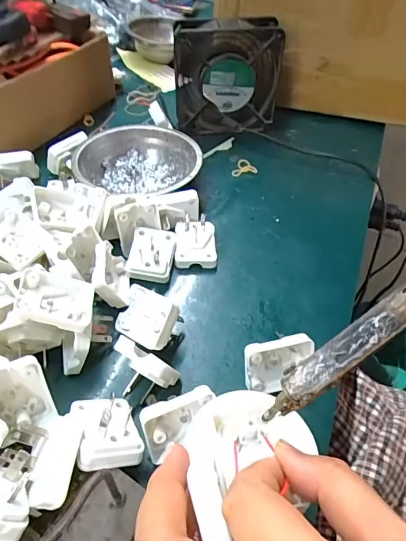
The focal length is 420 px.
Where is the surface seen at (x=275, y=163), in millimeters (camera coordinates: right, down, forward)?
(84, -124, 484)

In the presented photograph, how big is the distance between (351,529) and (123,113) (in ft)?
1.73

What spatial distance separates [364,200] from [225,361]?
0.26m

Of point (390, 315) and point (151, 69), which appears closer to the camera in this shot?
point (390, 315)

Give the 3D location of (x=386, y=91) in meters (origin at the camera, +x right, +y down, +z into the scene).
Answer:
(0.226, -0.220, 0.515)

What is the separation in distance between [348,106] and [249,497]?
1.702ft

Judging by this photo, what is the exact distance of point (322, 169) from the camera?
1.553 ft

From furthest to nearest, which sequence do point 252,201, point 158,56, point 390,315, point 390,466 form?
point 158,56
point 252,201
point 390,466
point 390,315

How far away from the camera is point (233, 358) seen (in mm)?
314

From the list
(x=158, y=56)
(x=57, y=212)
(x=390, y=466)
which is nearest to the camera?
(x=390, y=466)

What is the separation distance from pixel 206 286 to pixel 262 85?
0.976ft

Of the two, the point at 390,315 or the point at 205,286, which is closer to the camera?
the point at 390,315

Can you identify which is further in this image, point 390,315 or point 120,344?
point 120,344

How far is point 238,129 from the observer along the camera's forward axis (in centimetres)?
50.3

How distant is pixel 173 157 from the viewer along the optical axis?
1.520ft

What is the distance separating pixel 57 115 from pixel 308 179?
32.0 centimetres

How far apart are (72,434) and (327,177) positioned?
370 millimetres

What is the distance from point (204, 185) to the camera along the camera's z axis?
0.45 meters

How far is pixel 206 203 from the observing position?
1.414 ft

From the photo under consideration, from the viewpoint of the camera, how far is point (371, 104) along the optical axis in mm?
530

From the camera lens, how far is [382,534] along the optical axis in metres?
0.15

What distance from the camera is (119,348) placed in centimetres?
27.0

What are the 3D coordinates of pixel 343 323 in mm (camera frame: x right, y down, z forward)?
(111, 42, 332)
